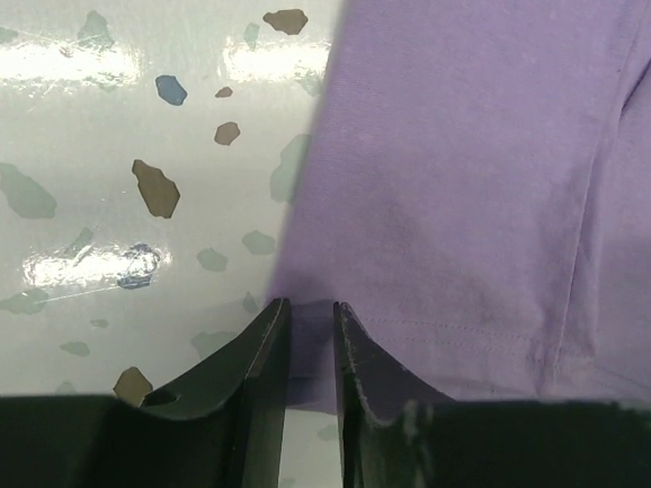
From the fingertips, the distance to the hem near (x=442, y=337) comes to 56 millimetres.
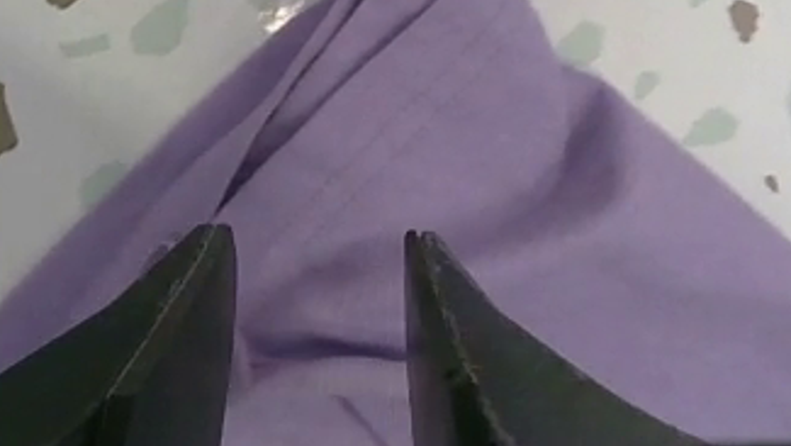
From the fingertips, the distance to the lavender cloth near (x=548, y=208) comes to 90 millimetres.
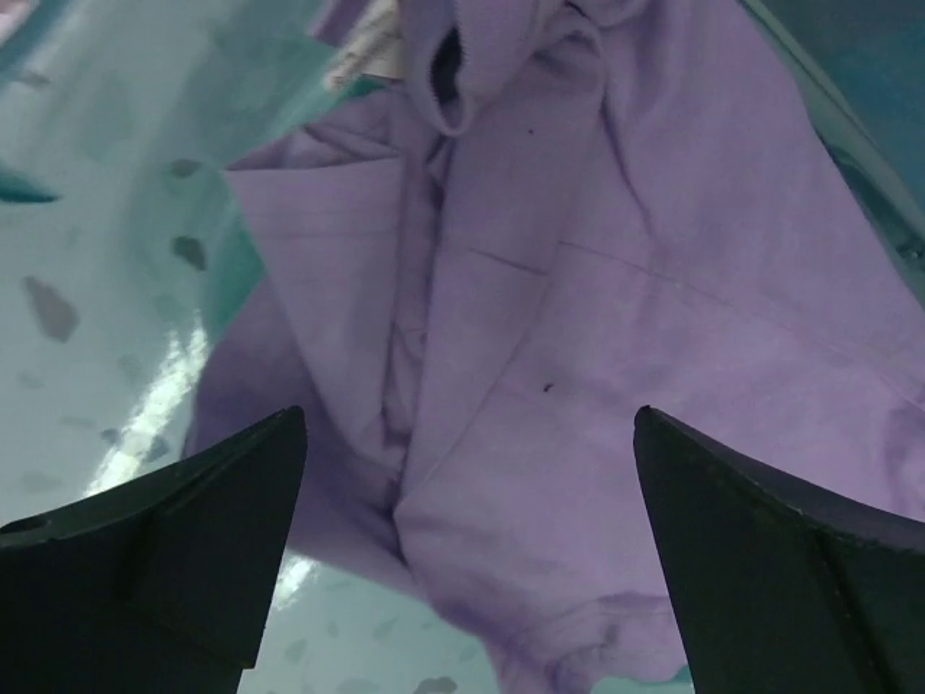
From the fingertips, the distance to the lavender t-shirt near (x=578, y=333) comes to 58 millimetres.
